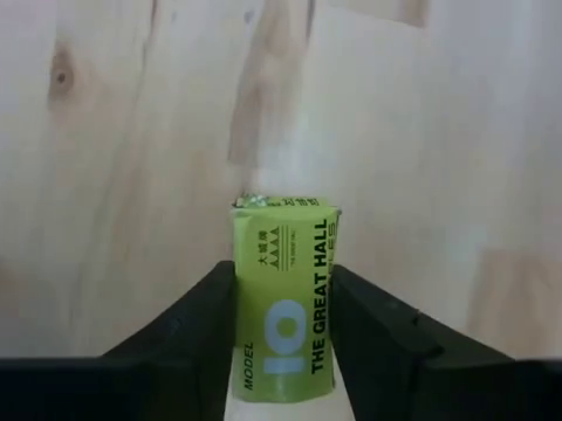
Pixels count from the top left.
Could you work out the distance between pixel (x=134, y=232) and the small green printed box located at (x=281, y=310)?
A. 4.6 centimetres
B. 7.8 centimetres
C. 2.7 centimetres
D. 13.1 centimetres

B

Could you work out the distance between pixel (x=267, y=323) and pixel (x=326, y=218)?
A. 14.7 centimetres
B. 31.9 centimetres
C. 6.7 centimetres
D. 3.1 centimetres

D

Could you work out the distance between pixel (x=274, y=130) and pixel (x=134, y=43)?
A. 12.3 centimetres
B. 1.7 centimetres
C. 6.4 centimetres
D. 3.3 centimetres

C

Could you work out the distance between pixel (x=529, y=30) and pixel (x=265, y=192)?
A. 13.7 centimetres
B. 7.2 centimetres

A

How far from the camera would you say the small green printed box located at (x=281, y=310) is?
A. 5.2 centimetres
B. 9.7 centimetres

B

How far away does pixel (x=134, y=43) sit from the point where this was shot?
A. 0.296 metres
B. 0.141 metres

B

